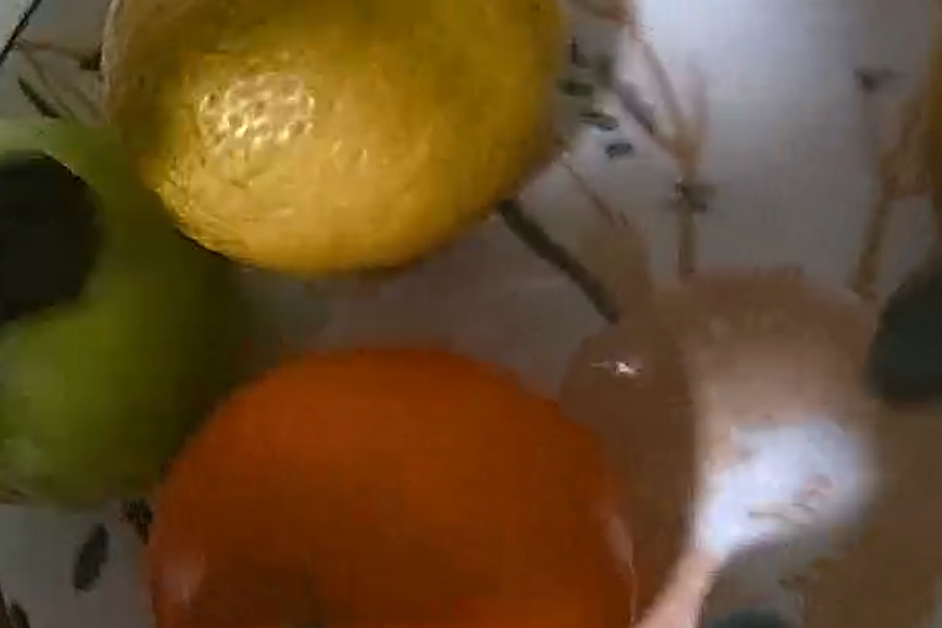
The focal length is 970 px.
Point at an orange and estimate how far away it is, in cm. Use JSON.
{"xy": [393, 550], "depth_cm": 10.0}
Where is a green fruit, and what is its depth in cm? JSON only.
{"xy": [72, 402], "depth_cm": 13.0}
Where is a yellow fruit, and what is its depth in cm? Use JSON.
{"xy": [332, 58], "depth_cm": 9.6}
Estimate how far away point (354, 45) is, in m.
0.095
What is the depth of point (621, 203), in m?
0.131
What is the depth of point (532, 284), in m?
0.138
